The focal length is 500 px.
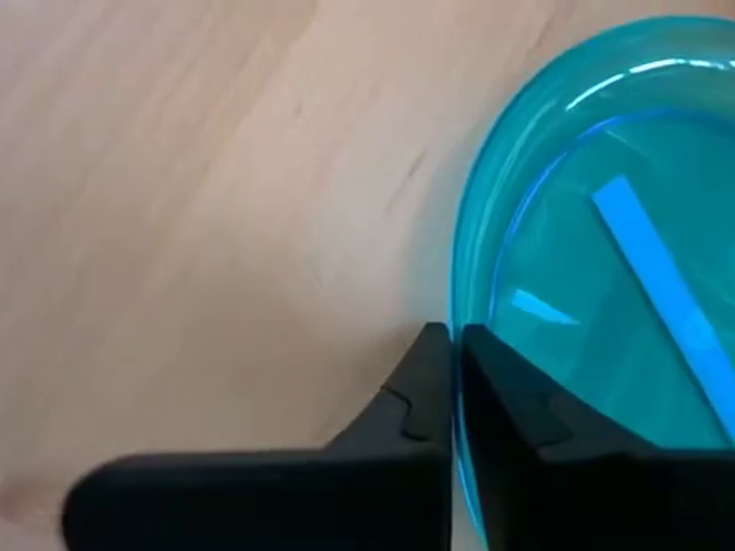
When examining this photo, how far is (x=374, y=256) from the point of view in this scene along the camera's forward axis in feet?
0.327

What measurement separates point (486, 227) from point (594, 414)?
5.5 centimetres

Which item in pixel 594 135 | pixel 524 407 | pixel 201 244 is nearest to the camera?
pixel 524 407

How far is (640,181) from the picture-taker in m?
0.119

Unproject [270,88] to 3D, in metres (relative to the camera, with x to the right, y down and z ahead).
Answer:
(-0.019, -0.036, 0.097)

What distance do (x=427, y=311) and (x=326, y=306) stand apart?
23 millimetres

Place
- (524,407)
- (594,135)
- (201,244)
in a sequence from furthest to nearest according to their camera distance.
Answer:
(594,135), (201,244), (524,407)

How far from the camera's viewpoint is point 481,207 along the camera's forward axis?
0.111 m

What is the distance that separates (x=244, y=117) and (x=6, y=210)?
0.136ft

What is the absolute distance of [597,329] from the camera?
0.115m

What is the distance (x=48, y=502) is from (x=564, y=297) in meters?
0.108

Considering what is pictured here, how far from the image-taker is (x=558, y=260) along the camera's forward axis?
0.376ft

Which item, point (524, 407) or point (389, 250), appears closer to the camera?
point (524, 407)

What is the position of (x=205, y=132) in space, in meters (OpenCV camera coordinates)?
(-0.029, -0.026, 0.092)

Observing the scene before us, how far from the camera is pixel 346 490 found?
35 millimetres

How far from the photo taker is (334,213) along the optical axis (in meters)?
0.097

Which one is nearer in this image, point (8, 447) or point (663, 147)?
point (8, 447)

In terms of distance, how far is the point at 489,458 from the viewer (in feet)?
0.253

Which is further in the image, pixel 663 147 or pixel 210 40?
pixel 663 147

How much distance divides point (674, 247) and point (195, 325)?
0.113m

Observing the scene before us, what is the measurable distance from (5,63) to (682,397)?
0.510ft

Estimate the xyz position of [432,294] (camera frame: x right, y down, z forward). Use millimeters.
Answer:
(14, 4, 105)

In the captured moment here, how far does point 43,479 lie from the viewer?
8.4 centimetres
